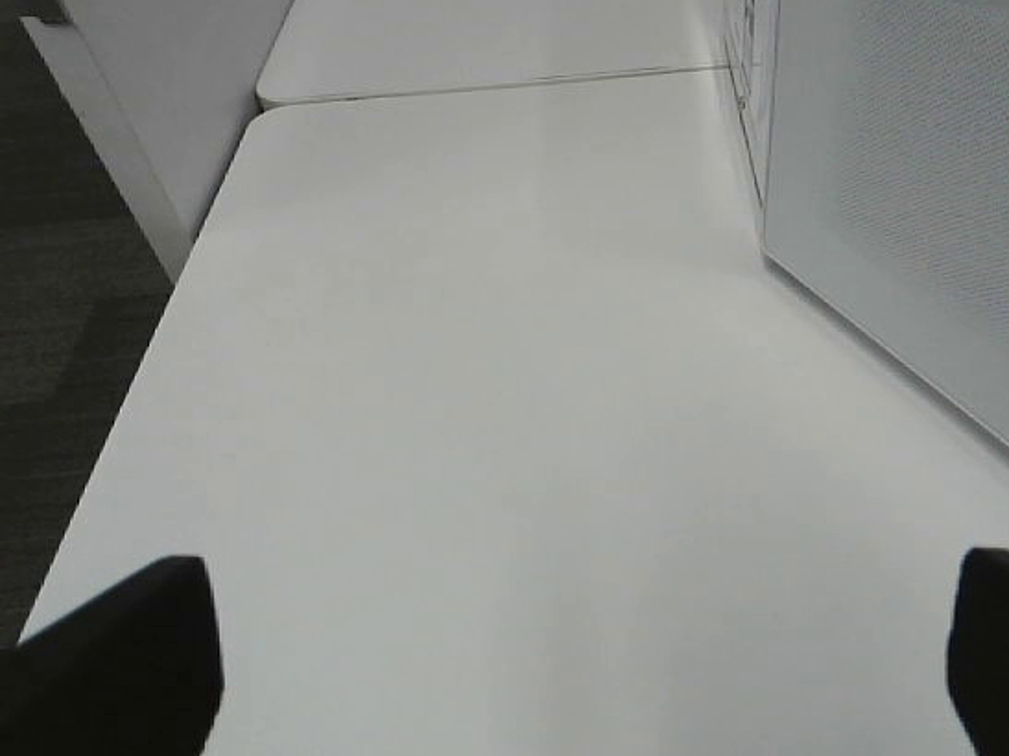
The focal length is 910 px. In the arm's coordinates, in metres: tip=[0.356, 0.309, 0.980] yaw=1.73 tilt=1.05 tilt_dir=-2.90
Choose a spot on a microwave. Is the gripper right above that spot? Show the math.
Microwave: pixel (965, 139)
Going straight down, the gripper lands: below the picture
Offset right in the picture ~ 0.137 m
Offset up in the picture ~ 0.253 m
Picture right, in the arm's axes = (cos(yaw), sin(yaw)) = (cos(1.73), sin(1.73)) = (-0.159, 0.987)
Picture up, in the arm's axes = (-sin(yaw), cos(yaw)) = (-0.987, -0.159)
Move = offset right * picture right + offset up * picture up = 0.137 * (-0.159, 0.987) + 0.253 * (-0.987, -0.159) = (-0.271, 0.095) m
Target = tip + move = (0.356, 0.309) + (-0.271, 0.095) = (0.085, 0.404) m
Length of the move = sqrt((-0.271)**2 + 0.095**2) = 0.287 m
Lined up (within 0.02 m)? 0.287 >= 0.02, so no
